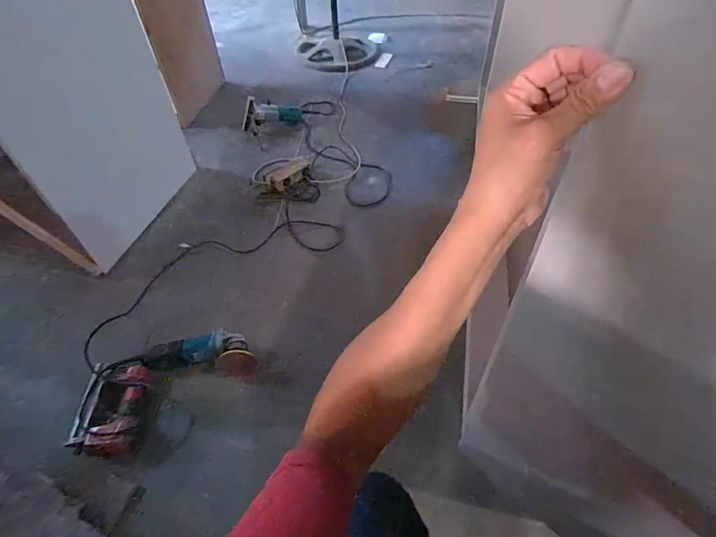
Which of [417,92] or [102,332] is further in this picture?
[417,92]

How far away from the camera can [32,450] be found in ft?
2.749

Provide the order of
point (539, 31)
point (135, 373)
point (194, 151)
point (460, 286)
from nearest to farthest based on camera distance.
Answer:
point (460, 286), point (135, 373), point (539, 31), point (194, 151)

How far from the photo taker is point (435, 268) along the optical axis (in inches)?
12.36

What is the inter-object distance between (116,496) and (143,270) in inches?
27.49

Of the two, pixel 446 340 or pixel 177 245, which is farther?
pixel 177 245

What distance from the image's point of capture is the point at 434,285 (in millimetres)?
317

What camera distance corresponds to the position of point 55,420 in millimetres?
944

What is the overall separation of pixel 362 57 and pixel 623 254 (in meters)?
2.261

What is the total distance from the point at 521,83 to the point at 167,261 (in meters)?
1.289

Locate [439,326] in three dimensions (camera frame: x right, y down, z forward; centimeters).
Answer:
(6.7, 4.7, 32.7)

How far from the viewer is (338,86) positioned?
2149 mm

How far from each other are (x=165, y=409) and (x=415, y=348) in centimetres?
85.1

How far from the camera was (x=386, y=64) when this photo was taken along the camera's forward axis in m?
2.138

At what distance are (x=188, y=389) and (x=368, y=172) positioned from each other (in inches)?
39.10

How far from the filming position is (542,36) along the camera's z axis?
3.954 feet

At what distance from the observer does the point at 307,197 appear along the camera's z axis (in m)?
1.463

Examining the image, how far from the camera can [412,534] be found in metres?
0.644

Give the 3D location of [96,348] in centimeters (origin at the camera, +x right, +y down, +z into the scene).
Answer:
(-66.9, 20.4, 102.6)

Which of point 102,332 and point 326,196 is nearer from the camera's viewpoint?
point 102,332

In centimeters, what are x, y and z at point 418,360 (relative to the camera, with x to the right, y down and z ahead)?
(5.1, 7.7, 33.5)

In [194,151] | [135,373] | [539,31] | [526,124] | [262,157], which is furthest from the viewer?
[262,157]

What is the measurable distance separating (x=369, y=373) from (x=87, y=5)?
4.089 feet
